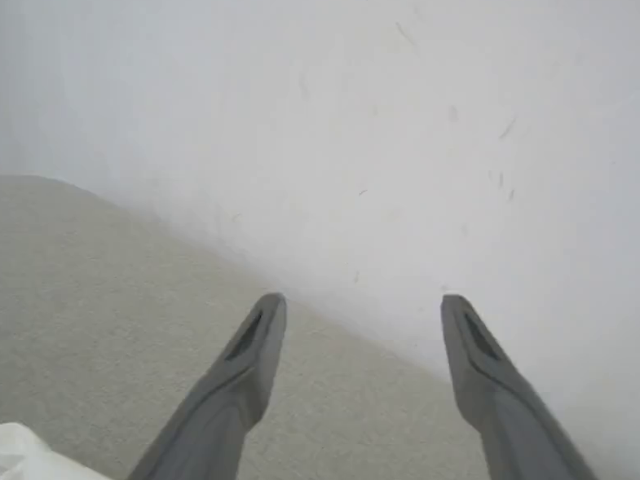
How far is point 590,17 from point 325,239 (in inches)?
16.81

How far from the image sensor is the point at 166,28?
0.690 meters

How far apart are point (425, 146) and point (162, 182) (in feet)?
1.602

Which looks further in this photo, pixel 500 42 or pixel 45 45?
pixel 45 45

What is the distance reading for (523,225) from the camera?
1.614 feet

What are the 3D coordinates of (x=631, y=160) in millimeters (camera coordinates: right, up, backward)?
(347, 91, -421)

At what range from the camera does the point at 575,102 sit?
43.9cm

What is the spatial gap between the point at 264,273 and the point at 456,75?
0.429 m

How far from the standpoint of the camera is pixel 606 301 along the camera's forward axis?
1.504 feet

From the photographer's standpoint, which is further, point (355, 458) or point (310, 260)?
point (310, 260)

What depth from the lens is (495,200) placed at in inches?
19.82

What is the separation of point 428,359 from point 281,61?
1.598 ft

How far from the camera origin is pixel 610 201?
1.437ft

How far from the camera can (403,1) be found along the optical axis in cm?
51.0

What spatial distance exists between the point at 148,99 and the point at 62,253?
330 mm

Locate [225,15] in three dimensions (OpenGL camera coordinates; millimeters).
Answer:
(-133, 321, -635)

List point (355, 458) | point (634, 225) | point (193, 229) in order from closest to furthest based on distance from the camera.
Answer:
point (355, 458)
point (634, 225)
point (193, 229)

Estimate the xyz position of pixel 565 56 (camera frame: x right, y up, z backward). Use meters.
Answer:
(0.271, 0.204, -0.436)

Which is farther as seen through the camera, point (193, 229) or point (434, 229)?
point (193, 229)

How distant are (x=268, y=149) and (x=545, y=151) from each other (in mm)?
395

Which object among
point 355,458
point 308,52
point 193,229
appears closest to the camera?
point 355,458

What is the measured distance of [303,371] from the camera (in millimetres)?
409

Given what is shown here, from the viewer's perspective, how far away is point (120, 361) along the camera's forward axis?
1.250ft
